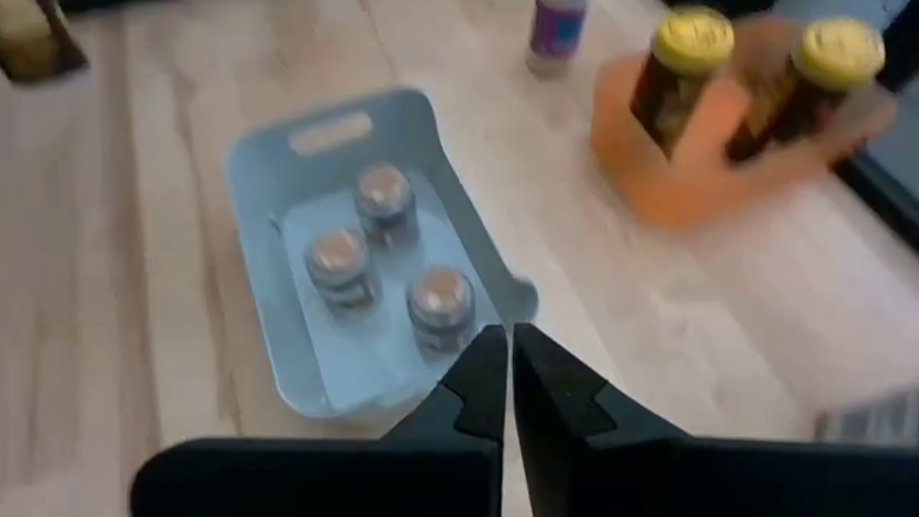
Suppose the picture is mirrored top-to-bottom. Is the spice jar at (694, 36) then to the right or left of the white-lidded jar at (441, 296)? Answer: right
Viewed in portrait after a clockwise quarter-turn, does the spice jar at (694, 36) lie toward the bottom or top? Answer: bottom
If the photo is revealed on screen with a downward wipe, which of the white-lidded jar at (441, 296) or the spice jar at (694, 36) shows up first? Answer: the spice jar
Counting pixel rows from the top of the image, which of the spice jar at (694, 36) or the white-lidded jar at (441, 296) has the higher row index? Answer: the white-lidded jar
